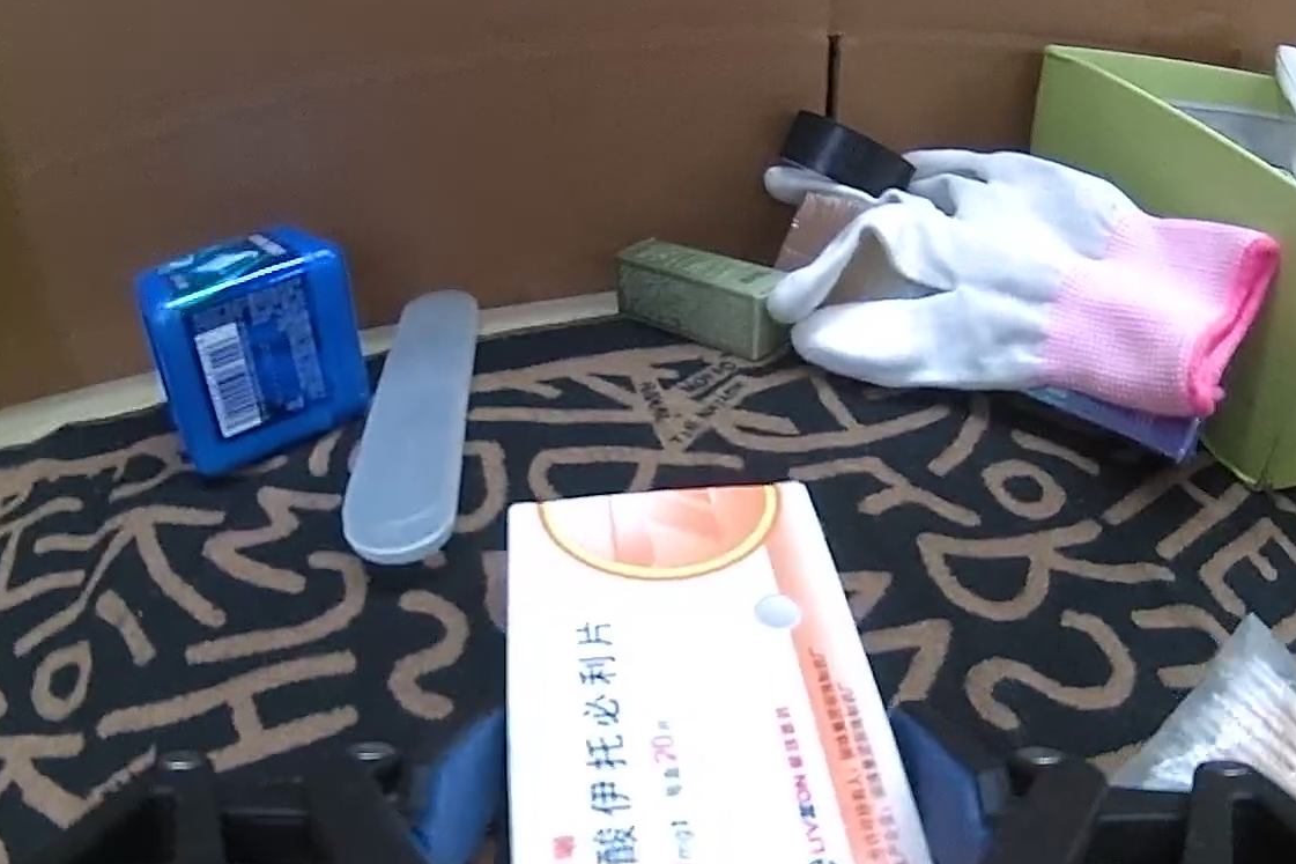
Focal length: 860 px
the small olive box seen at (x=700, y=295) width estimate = 3 centimetres
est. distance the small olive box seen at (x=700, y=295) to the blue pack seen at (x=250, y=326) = 14 centimetres
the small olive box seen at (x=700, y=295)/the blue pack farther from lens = the small olive box
